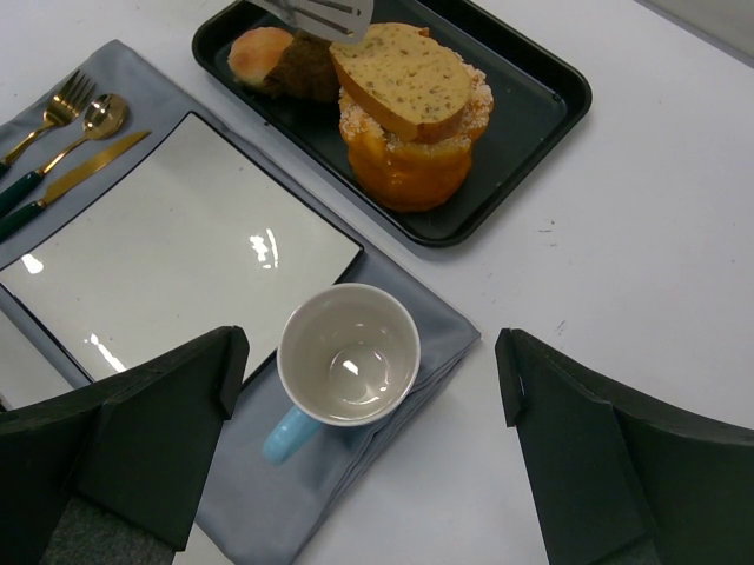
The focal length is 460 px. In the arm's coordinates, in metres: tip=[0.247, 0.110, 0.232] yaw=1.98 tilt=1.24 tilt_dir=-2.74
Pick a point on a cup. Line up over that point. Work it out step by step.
Cup: at (349, 356)
Where the gripper would land: (379, 404)
Gap right in the picture ≈ -0.023 m
Gap up in the picture ≈ 0.036 m
Picture right, in the arm's axes = (cos(yaw), sin(yaw)) = (cos(1.98), sin(1.98)) = (-0.398, 0.917)
Picture up, in the arm's axes = (-sin(yaw), cos(yaw)) = (-0.917, -0.398)
Move = gap right × picture right + gap up × picture up = -0.023 × (-0.398, 0.917) + 0.036 × (-0.917, -0.398) = (-0.024, -0.035) m
New position = tip + move = (0.247, 0.110) + (-0.024, -0.035) = (0.223, 0.075) m
Length of the move = √((-0.024)² + (-0.035)²) = 0.042 m
Already lined up (within 0.02 m)? 0.042 ≥ 0.02, so no
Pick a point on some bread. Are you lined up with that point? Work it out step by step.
Bread: at (409, 81)
Where the gripper would land: (379, 404)
Gap right in the picture ≈ 0.021 m
Gap up in the picture ≈ 0.211 m
Picture right, in the arm's axes = (cos(yaw), sin(yaw)) = (cos(1.98), sin(1.98)) = (-0.398, 0.917)
Picture up, in the arm's axes = (-sin(yaw), cos(yaw)) = (-0.917, -0.398)
Move = gap right × picture right + gap up × picture up = 0.021 × (-0.398, 0.917) + 0.211 × (-0.917, -0.398) = (-0.202, -0.065) m
New position = tip + move = (0.247, 0.110) + (-0.202, -0.065) = (0.045, 0.045) m
Length of the move = √((-0.202)² + (-0.065)²) = 0.212 m
Lined up (within 0.02 m)? 0.212 ≥ 0.02, so no
